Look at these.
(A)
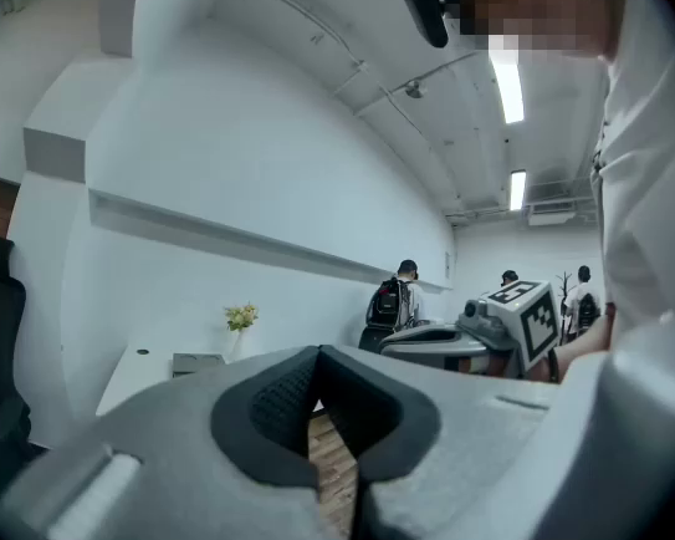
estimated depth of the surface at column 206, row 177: 0.78 metres
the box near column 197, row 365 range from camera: 0.65 metres
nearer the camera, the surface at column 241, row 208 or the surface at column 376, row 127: the surface at column 241, row 208
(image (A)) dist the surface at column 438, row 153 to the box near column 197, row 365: 3.32 metres
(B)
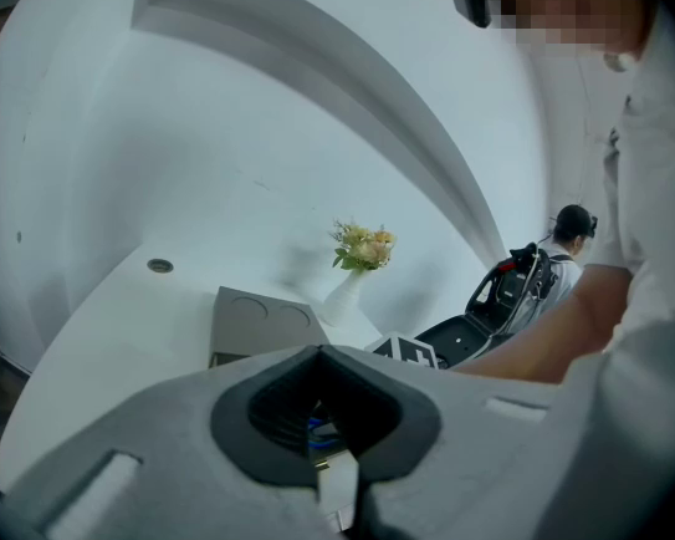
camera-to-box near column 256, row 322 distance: 0.34 metres
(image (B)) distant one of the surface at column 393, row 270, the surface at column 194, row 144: the surface at column 393, row 270
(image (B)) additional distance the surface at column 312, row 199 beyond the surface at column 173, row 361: 0.35 metres
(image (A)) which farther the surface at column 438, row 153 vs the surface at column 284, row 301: the surface at column 438, row 153
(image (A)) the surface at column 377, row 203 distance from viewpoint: 1.90 metres
